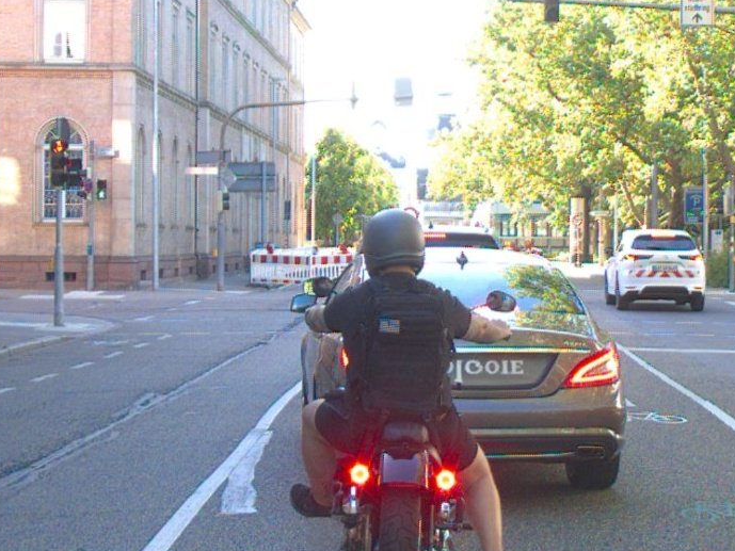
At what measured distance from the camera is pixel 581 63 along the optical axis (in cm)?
6979

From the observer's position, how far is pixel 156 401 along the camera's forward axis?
664 inches

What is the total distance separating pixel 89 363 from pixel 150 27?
3104 centimetres

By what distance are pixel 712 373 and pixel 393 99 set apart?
32.6 metres

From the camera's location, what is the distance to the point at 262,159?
7834 centimetres

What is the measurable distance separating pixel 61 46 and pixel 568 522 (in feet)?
136

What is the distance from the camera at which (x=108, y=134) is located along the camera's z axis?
160 feet

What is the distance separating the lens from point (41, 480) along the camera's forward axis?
37.5 ft

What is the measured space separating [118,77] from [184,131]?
9.23 m

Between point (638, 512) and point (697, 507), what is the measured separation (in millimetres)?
387

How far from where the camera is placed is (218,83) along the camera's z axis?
210ft

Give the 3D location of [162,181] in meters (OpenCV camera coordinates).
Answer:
(-6.34, -2.78, 54.17)

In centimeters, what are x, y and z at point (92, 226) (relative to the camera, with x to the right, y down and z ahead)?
(-765, -130, 4862)

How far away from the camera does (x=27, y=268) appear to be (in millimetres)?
48781

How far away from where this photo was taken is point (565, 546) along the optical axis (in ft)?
28.0

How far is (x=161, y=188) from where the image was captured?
54.1 meters

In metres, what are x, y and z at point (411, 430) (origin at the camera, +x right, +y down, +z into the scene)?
(0.17, 0.56, 6.58)
